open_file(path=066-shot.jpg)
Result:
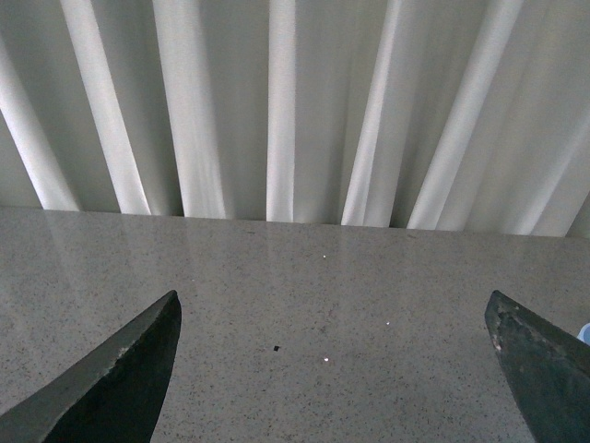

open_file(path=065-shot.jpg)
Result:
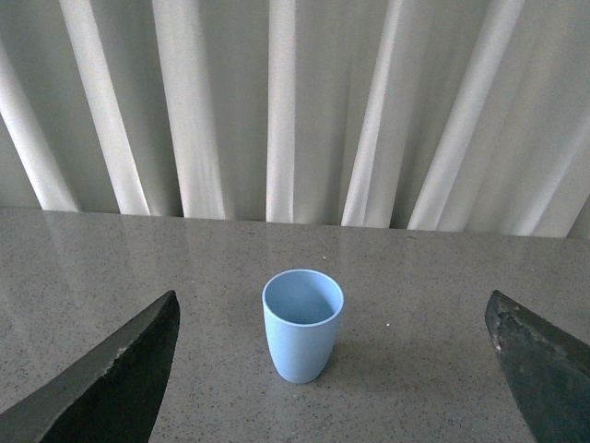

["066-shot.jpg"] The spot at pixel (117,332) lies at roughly eight centimetres from the camera.
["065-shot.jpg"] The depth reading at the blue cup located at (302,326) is thirty-two centimetres.
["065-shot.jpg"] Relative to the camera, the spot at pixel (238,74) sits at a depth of fifty-five centimetres.
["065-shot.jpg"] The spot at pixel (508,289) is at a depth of fifty-three centimetres.
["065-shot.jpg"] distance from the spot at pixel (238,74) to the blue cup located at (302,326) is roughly forty centimetres
